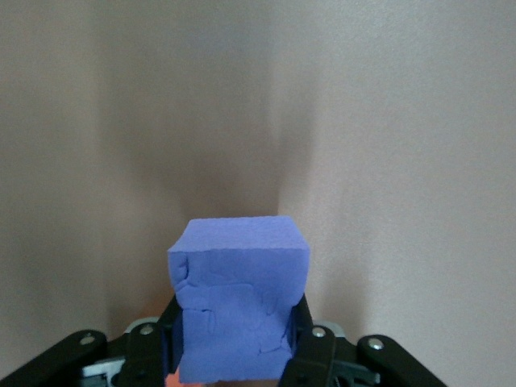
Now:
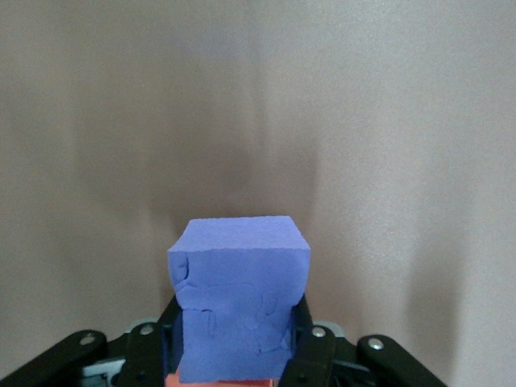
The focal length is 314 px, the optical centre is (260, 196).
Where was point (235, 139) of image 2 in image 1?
[171, 187]
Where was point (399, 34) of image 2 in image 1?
[302, 115]
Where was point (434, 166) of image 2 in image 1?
[331, 219]
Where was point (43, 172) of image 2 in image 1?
[10, 204]
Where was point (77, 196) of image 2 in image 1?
[39, 225]
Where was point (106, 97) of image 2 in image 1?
[67, 146]
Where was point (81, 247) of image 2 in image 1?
[40, 268]
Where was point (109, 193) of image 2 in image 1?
[66, 224]
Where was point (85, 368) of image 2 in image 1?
on the gripper
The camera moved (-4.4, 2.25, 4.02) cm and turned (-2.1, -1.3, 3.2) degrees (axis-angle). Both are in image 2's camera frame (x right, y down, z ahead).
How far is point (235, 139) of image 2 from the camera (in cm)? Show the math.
Same point in image 1: (171, 187)
Lens distortion: small
With the camera's turn undone = (171, 187) rotated by (2.1, 1.3, -3.2) degrees = (178, 180)
Shift in x = 178 - 235 = -57 px
Pixels from centre = 178 - 260 = -82 px
Depth = (focal length · move right - pixels from centre · move ahead) / shift = (314 · (-4.4) - (-82) · 4.02) / (-57) = (-1381.6 - (-329.64)) / (-57) = -1051.96 / (-57) = 18.5 cm
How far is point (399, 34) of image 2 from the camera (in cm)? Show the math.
Same point in image 1: (302, 115)
Lens distortion: small
With the camera's turn undone = (302, 115) rotated by (2.1, 1.3, -3.2) degrees = (305, 100)
Shift in x = 305 - 399 = -94 px
Pixels from centre = 305 - 260 = 45 px
Depth = (focal length · move right - pixels from centre · move ahead) / shift = (314 · (-4.4) - 45 · 4.02) / (-94) = (-1381.6 - 180.9) / (-94) = -1562.5 / (-94) = 16.6 cm
